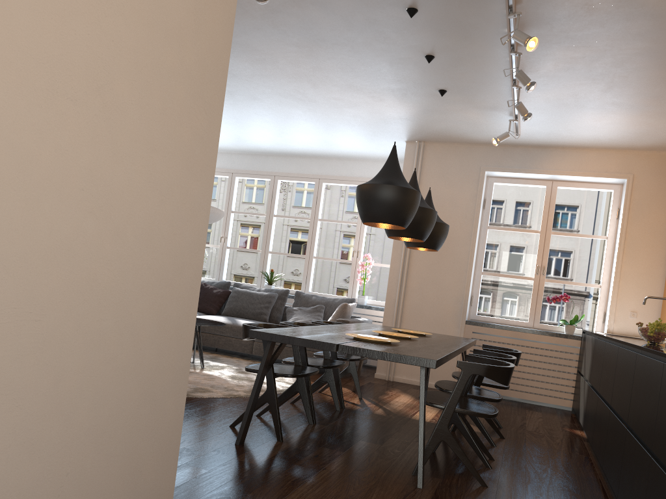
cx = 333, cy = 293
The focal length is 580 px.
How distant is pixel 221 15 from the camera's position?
1.63 meters

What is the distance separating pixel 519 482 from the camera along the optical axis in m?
3.34

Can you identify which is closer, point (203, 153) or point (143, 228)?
point (143, 228)

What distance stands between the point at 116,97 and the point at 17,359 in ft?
1.97

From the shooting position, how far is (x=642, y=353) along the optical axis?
3.00m

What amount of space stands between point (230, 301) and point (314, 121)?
2.56 m

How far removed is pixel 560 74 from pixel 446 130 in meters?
1.86

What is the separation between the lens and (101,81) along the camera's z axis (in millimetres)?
1229

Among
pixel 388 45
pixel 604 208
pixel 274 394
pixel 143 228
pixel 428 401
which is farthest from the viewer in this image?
pixel 604 208

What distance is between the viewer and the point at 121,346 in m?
1.40

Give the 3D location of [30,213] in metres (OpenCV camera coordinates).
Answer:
(-0.58, -0.15, 1.10)

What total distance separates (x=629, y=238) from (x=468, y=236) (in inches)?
63.8

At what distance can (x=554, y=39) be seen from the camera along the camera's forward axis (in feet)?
12.4

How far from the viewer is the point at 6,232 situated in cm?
106

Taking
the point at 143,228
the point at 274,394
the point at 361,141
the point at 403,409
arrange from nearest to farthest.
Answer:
the point at 143,228
the point at 274,394
the point at 403,409
the point at 361,141

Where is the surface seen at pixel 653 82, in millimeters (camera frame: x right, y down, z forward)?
(2365, -1551, 4246)

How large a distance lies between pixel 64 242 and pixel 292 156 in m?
7.25

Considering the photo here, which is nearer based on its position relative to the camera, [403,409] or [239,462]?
[239,462]

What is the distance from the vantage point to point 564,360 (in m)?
6.07

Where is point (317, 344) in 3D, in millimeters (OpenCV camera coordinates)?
(-88, 288, 3185)

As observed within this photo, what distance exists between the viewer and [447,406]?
10.5 feet

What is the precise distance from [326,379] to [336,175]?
406 centimetres
